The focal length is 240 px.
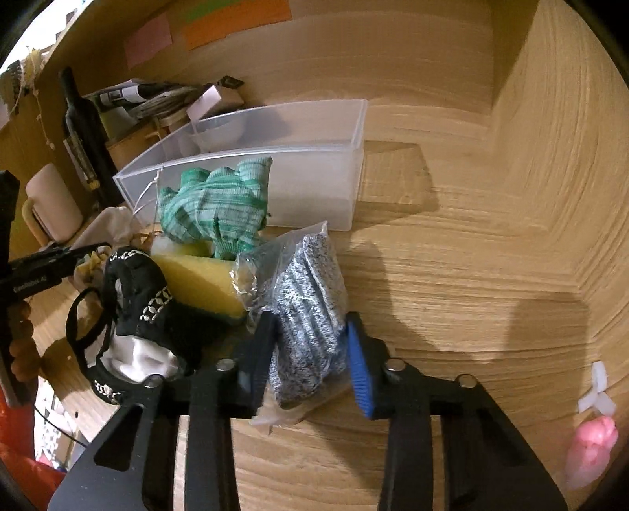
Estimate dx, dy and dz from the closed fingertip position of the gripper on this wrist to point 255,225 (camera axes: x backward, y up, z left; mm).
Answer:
(-5, 56, 31)

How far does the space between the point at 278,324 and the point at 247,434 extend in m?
0.063

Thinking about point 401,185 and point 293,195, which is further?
point 401,185

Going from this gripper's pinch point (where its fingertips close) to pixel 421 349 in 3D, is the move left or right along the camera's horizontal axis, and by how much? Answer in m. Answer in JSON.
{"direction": "right", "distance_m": 0.061}

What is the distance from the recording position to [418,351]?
116mm

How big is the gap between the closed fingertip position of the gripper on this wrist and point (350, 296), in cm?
3.5

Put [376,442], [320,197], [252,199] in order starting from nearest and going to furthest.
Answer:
[376,442] < [252,199] < [320,197]

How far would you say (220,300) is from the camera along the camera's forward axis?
0.116 metres

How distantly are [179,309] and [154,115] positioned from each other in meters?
0.369

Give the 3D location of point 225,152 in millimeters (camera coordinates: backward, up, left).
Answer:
(-154, 77, 59)

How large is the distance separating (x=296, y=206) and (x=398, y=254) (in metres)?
0.083

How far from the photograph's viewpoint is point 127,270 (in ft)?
0.320

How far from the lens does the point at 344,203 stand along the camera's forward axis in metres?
0.167

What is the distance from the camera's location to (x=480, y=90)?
0.236 meters

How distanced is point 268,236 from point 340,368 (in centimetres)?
12.8

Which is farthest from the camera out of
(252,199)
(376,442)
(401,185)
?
(401,185)

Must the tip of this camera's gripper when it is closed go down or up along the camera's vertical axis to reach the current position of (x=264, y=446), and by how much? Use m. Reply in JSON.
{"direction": "down", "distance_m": 0.056}

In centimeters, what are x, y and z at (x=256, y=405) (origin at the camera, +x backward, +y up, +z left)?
(-6.3, -4.4, 1.6)

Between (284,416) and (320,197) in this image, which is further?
(320,197)

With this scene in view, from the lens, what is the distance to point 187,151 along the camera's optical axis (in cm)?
29.4

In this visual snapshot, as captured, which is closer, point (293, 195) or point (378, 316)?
point (378, 316)

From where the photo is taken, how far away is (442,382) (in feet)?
0.211

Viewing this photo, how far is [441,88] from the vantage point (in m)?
0.263

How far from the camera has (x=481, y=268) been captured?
0.143 meters

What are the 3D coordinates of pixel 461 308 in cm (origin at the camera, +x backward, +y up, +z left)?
(-12.7, -3.0, -9.6)

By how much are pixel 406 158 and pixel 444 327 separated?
0.222m

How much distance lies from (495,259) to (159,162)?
37.0 cm
